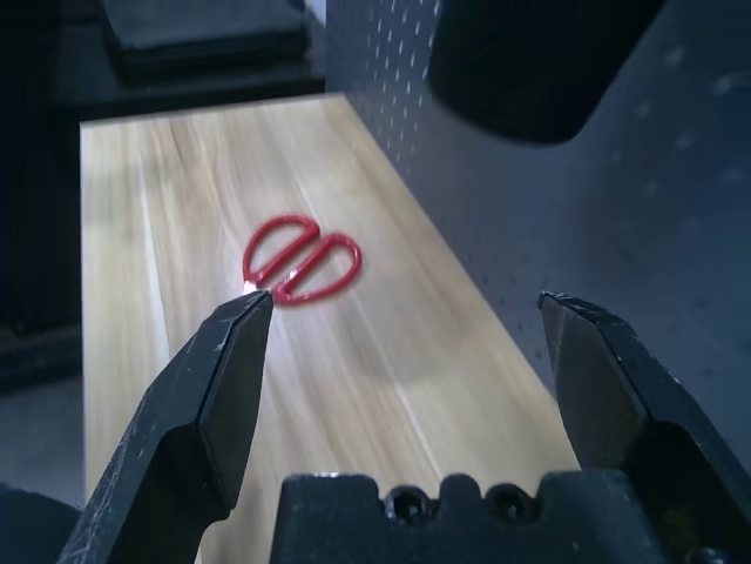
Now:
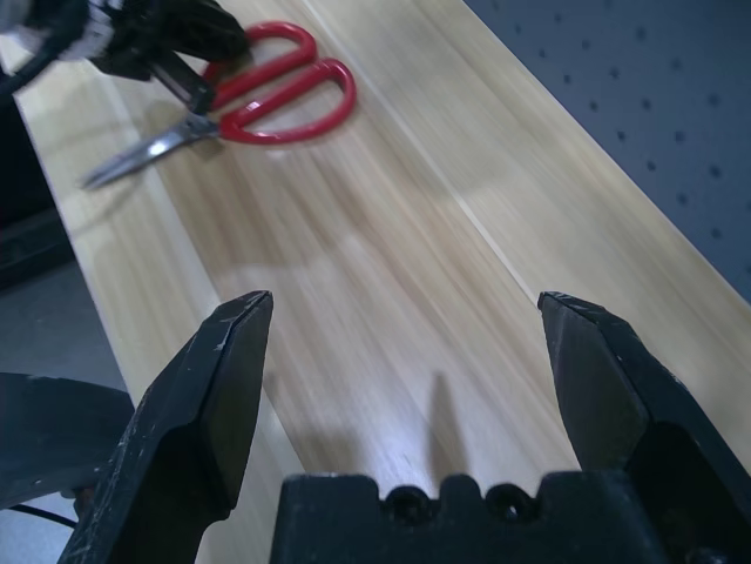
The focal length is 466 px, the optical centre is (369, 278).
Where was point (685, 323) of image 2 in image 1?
hidden
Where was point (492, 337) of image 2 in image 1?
hidden
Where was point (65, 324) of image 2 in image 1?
[58, 435]
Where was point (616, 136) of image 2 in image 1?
[542, 351]
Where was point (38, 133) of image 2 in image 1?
[88, 285]
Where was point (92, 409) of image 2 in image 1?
[53, 528]
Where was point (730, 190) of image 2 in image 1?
hidden
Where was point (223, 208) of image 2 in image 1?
hidden
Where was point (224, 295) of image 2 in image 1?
hidden
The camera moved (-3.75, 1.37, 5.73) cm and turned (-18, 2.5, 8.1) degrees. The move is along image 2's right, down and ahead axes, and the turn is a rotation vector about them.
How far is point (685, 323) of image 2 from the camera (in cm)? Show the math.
Match in image 1: hidden, so can't triangulate
Estimated depth: about 23.2 cm
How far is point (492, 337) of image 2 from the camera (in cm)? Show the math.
Match in image 1: hidden, so can't triangulate
Estimated depth: about 22.5 cm
